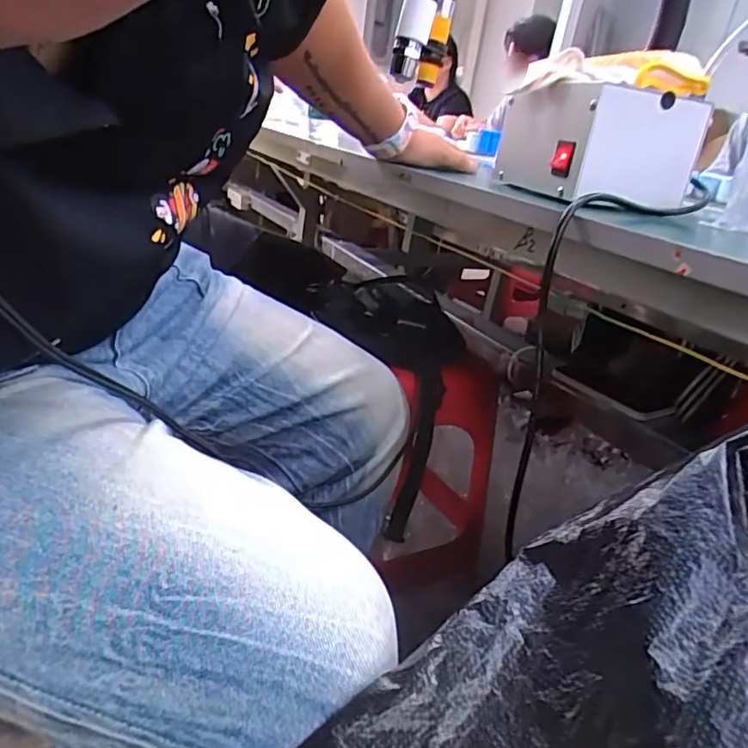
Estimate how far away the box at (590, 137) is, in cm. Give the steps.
Edges: (501, 130), (697, 156)
Physical size: about 20.1 cm
Apparent size = sqrt((697 - 501)^2 + (156 - 130)^2) = 198 px
Focal length: about 590 px
Distance from the camera = focal length * physical size / apparent size = 590 * 20.1 / 198 = 59.9 cm
